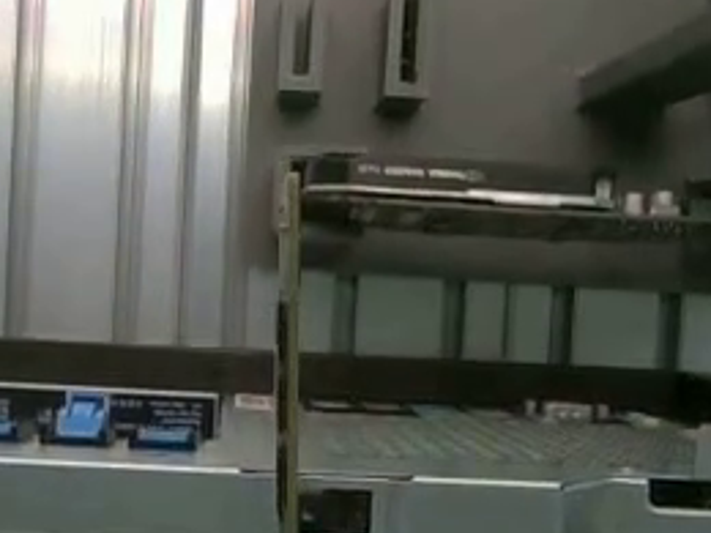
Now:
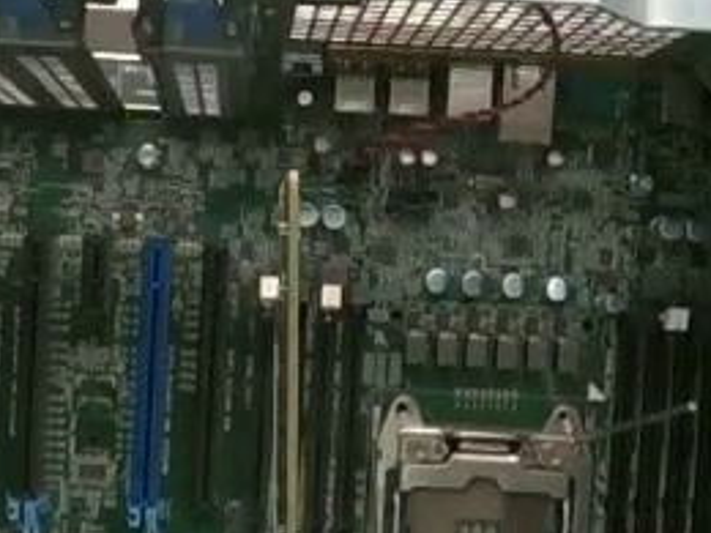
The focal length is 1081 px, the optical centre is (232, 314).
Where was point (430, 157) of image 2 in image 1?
hidden
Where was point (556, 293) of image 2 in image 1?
out of view
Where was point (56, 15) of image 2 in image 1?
hidden
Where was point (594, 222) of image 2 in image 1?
out of view
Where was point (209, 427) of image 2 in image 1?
out of view
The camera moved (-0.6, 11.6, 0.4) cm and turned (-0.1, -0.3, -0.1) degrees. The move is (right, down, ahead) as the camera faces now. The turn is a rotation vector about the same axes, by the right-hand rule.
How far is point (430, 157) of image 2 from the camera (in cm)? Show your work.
Same point in image 1: hidden, so can't triangulate
Estimated depth ≈ 36.0 cm
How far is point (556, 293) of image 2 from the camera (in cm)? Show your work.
Same point in image 1: out of view, so can't triangulate
Estimated depth ≈ 36.6 cm
